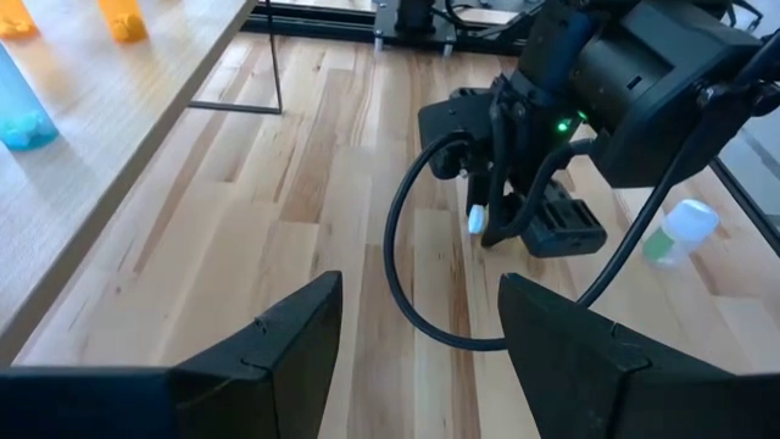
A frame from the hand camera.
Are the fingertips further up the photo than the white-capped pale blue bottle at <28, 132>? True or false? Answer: false
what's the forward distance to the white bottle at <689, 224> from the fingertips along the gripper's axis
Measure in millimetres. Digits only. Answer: 210
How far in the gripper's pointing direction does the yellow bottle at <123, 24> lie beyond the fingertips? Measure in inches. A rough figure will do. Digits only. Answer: 8
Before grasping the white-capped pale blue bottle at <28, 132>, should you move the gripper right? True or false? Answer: false
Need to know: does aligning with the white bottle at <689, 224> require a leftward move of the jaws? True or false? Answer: false
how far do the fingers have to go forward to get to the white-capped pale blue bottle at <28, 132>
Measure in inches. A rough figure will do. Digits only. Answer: 4
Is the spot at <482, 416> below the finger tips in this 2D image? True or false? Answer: true
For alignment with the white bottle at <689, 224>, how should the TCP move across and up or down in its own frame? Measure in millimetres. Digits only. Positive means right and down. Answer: 236, 57
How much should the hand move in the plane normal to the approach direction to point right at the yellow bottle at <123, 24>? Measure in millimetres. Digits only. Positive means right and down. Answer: -190, -91
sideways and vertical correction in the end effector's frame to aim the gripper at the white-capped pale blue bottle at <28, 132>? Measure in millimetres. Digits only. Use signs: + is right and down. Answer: -186, -32
